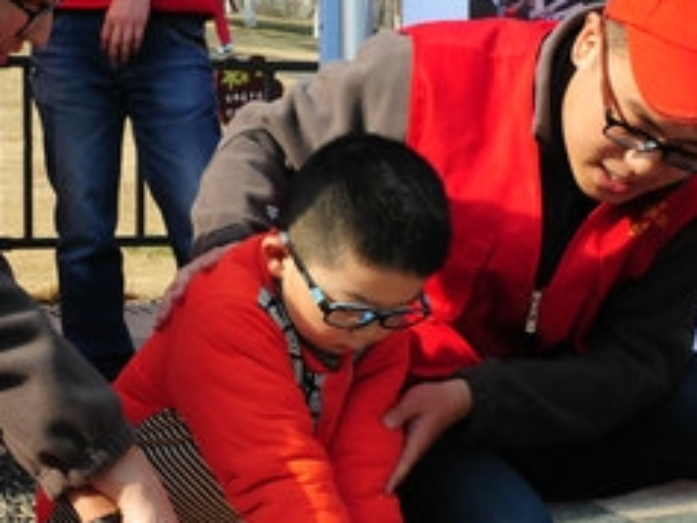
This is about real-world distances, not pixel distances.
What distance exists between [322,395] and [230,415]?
0.67ft

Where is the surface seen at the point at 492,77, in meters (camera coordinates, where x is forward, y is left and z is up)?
(2.75, -0.24, 0.31)

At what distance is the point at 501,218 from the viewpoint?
2677mm

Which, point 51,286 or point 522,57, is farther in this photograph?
point 51,286

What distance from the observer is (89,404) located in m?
1.96

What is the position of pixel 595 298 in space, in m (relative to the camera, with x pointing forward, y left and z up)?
(2.79, -0.42, -0.06)

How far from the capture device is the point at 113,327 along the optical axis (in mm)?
3825

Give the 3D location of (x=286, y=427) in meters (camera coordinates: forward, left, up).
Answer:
(2.32, 0.09, -0.24)

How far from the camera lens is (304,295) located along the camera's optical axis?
2.39 metres

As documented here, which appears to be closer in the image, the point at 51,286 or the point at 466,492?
the point at 466,492

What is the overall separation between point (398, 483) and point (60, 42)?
5.26ft

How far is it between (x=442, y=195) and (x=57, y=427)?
0.71m

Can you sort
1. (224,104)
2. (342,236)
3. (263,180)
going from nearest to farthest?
(342,236), (263,180), (224,104)

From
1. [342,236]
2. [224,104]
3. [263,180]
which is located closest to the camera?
[342,236]

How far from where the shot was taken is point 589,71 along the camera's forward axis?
260 centimetres

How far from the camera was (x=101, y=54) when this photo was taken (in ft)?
12.3

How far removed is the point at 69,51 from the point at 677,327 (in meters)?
1.60

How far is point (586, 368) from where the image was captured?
2.75 metres

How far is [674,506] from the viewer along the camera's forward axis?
414 centimetres

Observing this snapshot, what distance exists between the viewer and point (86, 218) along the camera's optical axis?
3766 millimetres

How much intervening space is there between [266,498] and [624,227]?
2.59ft

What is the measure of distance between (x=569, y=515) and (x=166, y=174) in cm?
130

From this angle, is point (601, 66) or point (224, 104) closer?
point (601, 66)
